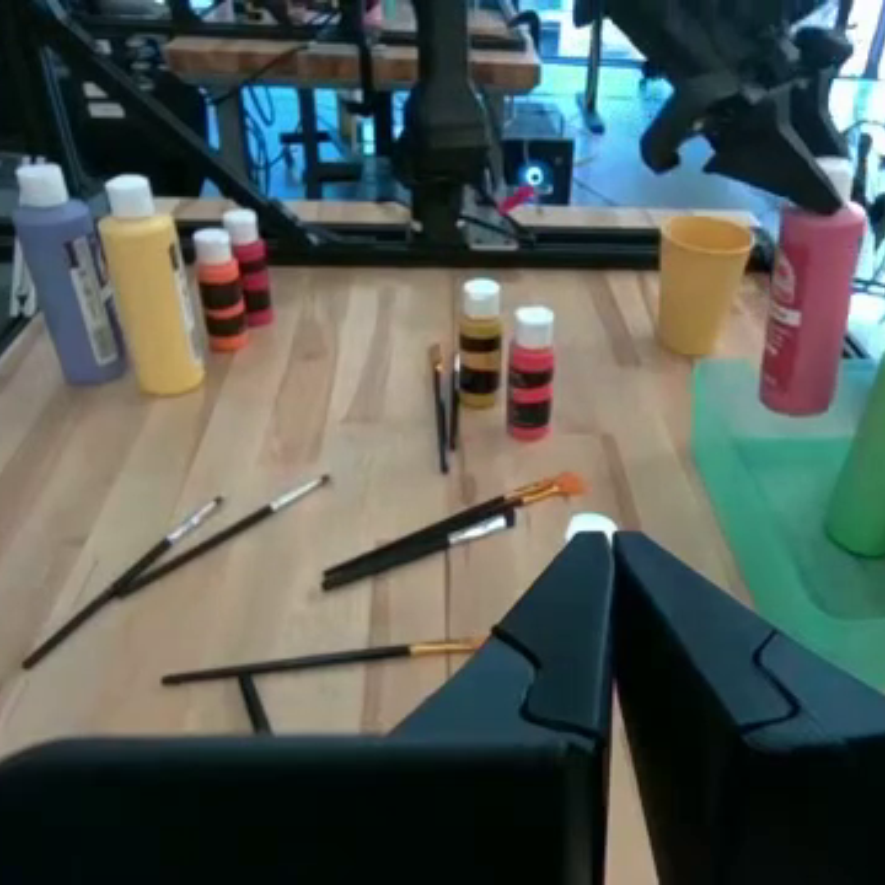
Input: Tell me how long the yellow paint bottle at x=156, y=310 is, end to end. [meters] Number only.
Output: 0.161
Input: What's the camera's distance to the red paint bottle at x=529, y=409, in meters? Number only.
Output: 0.582
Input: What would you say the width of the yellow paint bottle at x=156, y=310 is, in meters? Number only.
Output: 0.049
